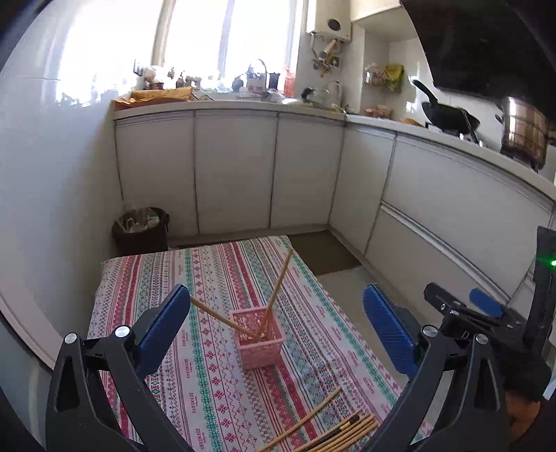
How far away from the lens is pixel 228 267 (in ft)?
1.871

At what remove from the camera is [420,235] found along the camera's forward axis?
711 millimetres

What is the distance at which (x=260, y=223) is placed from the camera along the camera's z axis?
3.987 feet

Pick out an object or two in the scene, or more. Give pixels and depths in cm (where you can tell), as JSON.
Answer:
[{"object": "striped tablecloth", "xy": [215, 271], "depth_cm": 54.6}, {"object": "loose chopsticks", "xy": [334, 429]}, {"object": "pink basket", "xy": [260, 345], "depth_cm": 28.4}]

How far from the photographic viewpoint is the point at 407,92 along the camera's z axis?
1082 mm

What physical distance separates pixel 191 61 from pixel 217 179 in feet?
3.441

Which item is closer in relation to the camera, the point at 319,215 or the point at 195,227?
the point at 195,227

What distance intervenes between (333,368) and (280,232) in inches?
39.23

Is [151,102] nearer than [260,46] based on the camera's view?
Yes

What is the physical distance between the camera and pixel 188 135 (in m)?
0.853

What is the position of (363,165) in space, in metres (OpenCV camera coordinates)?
(0.434, -0.314, 0.995)

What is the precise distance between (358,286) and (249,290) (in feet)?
2.249

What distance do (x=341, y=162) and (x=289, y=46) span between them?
3.584 feet

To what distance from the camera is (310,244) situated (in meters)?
1.290

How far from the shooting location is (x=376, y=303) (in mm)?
93

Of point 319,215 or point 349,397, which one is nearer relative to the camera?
point 349,397

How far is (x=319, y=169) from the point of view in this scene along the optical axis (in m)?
1.165

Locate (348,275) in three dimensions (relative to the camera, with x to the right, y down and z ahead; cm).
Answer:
(36.8, 25.2, 106.2)
